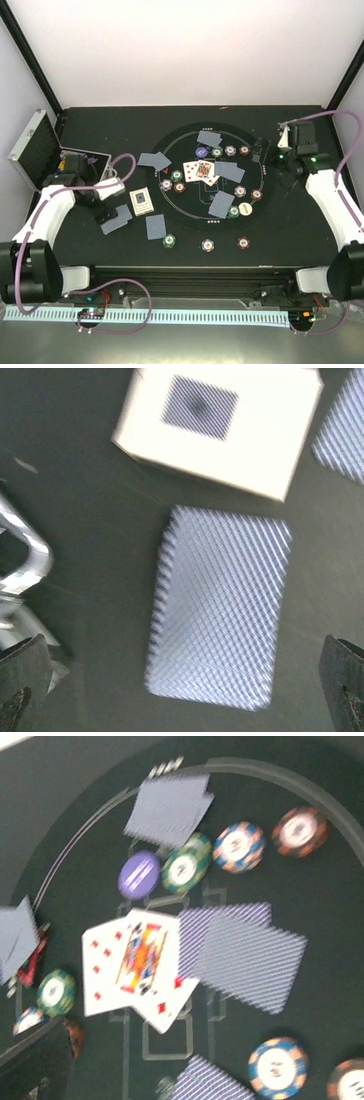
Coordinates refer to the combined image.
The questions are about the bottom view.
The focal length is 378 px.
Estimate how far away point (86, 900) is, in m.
0.402
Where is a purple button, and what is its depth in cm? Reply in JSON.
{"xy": [139, 873], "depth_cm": 37.6}
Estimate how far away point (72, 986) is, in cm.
37.2
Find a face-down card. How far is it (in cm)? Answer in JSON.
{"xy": [209, 1099], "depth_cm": 29.3}
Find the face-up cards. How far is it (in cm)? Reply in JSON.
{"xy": [136, 965], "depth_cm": 35.1}
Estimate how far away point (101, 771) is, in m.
0.446
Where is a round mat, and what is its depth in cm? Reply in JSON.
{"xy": [333, 918], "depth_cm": 29.1}
